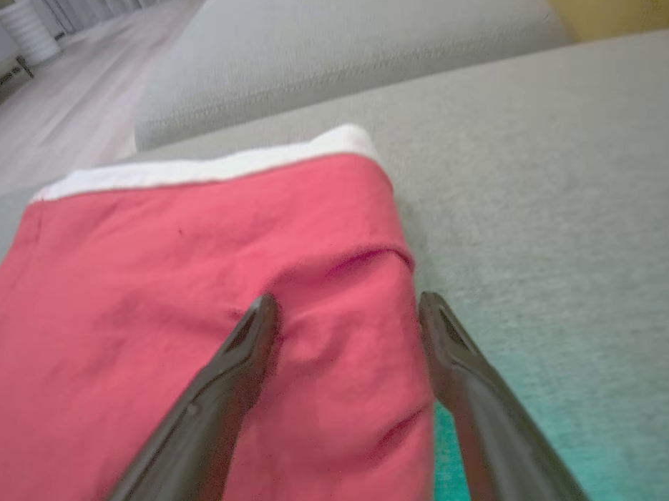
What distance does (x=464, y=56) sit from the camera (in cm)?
38.8

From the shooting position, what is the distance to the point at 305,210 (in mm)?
122

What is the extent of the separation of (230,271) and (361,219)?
0.149 ft

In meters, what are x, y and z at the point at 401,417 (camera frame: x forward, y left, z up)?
(0.082, -0.016, -0.040)

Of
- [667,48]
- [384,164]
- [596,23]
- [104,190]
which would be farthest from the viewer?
[596,23]

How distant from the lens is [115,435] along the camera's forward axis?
0.088m

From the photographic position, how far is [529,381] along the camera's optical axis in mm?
99

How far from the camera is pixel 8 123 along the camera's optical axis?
70.55 inches

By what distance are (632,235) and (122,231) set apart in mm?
192

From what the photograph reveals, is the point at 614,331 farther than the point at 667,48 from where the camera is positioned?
No

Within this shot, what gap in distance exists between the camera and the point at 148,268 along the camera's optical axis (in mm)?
122

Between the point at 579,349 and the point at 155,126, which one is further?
the point at 155,126

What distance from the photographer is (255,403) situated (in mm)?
94

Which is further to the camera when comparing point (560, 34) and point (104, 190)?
point (560, 34)

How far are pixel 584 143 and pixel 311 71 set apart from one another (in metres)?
0.322

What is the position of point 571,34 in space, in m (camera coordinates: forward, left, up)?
(0.407, -0.272, 0.249)

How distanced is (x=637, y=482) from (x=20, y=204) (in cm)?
38.2

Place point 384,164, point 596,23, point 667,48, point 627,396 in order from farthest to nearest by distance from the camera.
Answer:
point 596,23, point 667,48, point 384,164, point 627,396

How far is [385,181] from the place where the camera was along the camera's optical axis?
131 mm

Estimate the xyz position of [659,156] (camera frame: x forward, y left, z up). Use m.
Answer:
(0.149, -0.142, 0.042)

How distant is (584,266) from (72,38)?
3.882 m

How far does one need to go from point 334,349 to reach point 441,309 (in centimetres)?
3.1

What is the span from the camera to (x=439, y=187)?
16.3 cm
